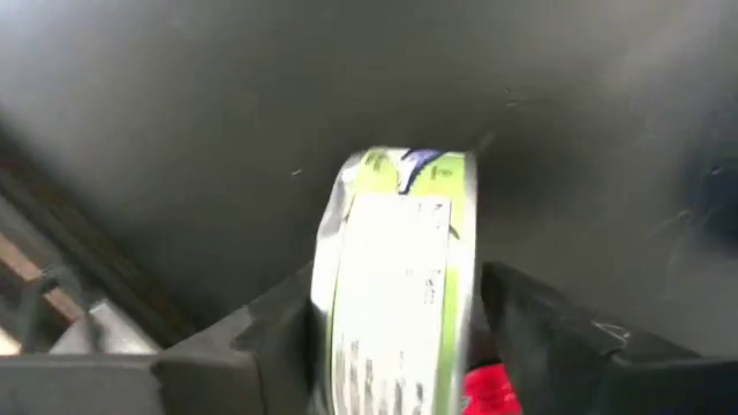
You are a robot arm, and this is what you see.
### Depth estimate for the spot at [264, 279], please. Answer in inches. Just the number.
6.9

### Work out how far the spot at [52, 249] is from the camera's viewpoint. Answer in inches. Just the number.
7.0

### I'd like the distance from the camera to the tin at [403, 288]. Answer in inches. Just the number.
2.9

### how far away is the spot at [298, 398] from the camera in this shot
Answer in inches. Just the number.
3.1

